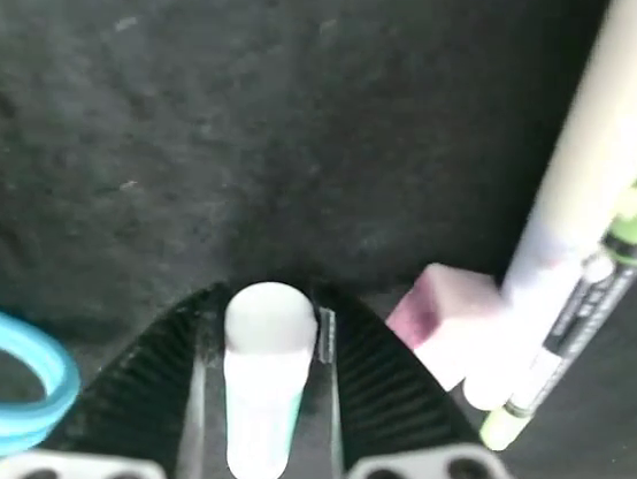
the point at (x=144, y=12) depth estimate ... 7.7 centimetres
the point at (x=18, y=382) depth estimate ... 16.7 centimetres
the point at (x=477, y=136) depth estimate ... 9.1 centimetres
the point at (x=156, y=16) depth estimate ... 7.7 centimetres
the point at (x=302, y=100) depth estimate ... 8.7 centimetres
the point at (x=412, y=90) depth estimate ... 8.5 centimetres
